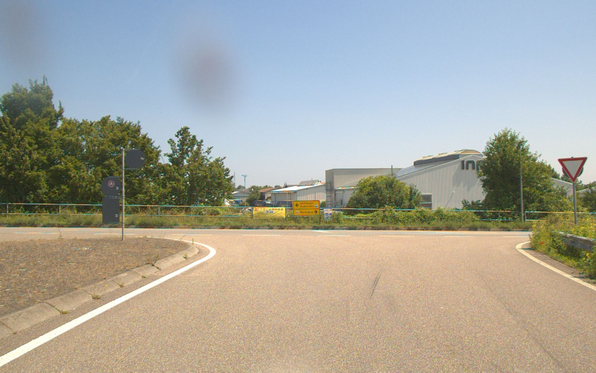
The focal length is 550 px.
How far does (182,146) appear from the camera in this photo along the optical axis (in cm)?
3923

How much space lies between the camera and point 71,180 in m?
40.8

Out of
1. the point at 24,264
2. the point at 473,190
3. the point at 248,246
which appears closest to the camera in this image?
the point at 24,264

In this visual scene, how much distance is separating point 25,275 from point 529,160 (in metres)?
39.1

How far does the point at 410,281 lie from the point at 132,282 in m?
4.77

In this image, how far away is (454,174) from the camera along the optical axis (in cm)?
7402

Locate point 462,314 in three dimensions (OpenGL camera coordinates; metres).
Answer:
(2.08, -1.53, -6.91)

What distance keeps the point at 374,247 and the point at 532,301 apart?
8835 millimetres

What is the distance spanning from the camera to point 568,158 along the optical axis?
1691cm

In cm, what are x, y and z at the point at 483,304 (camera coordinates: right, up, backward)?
(257, -155, -758)

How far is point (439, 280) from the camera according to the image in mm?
9625

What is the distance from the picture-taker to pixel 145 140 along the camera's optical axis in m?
39.5

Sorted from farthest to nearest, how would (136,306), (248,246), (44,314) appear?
1. (248,246)
2. (136,306)
3. (44,314)

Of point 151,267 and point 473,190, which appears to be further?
point 473,190

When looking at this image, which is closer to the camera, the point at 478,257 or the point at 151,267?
the point at 151,267

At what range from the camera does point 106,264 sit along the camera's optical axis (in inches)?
422

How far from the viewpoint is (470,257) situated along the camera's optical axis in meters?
13.9

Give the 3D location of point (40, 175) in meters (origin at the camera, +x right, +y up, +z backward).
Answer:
(-16.33, 0.69, -35.21)

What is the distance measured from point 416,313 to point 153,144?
3499 centimetres

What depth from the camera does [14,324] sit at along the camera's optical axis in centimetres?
604

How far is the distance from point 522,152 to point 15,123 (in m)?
35.3

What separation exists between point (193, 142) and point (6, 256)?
27.8 metres

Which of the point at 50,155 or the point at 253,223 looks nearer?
the point at 253,223
